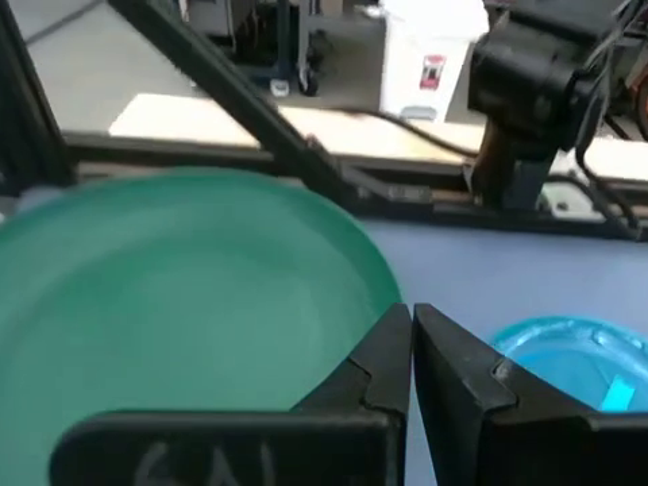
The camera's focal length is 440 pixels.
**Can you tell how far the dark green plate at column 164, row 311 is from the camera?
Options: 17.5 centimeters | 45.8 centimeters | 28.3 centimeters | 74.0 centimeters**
28.3 centimeters

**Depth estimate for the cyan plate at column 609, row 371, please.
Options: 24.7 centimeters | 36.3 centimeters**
24.7 centimeters

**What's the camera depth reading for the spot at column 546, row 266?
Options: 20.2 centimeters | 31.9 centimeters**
31.9 centimeters

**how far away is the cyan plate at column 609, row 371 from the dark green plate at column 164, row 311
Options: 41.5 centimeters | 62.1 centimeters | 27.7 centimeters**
27.7 centimeters

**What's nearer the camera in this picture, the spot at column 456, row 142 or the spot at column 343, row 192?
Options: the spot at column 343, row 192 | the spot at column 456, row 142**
the spot at column 343, row 192

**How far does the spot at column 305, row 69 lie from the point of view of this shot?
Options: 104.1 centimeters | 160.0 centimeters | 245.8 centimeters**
245.8 centimeters

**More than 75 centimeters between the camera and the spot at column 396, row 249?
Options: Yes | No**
No

